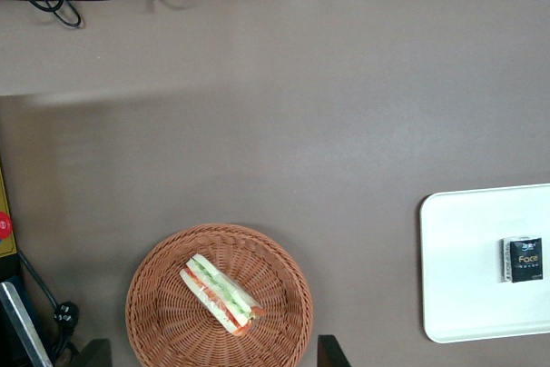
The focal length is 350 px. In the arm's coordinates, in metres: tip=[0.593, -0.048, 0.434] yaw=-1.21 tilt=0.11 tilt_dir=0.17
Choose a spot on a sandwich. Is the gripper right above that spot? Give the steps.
Sandwich: at (221, 295)
Going straight down, the gripper lands at: (247, 241)
Offset right in the image ≈ -0.037 m
Offset up in the image ≈ -0.074 m
Image right, in the arm's axes = (cos(yaw), sin(yaw)) = (cos(-1.21), sin(-1.21)) = (0.353, -0.936)
Image up, in the arm's axes = (-sin(yaw), cos(yaw)) = (0.936, 0.353)
Move = offset right × image right + offset up × image up = -0.037 × (0.353, -0.936) + (-0.074) × (0.936, 0.353) = (-0.082, 0.009) m
Target = tip + move = (0.593, -0.048) + (-0.082, 0.009) = (0.511, -0.039) m
Distance to move = √((-0.082)² + 0.009²) = 0.082 m
Lined up (within 0.02 m)? 0.082 ≥ 0.02, so no
